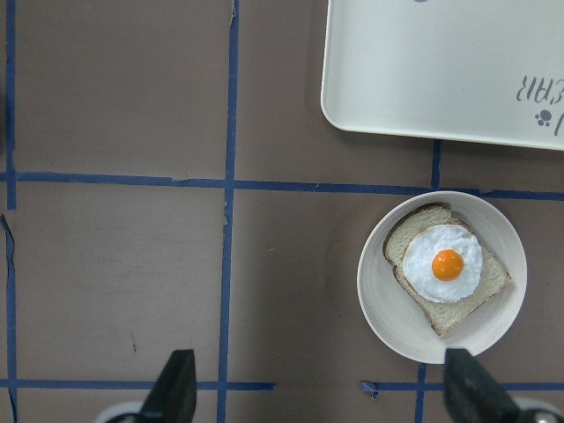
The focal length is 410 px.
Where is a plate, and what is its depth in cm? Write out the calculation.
Position in the image: (397, 319)
Endpoints: (358, 297), (524, 255)
Size in the image = √((524 - 358)² + (297 - 255)²) = 171 px
Physical size ≈ 19.9 cm
Distance from the camera = focal length × physical size / size in the image = 410 × 19.9 / 171 = 47.7 cm
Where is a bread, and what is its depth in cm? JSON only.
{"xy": [443, 316], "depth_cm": 47.5}
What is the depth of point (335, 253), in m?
0.483
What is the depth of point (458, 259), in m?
0.460
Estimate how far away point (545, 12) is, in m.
0.475
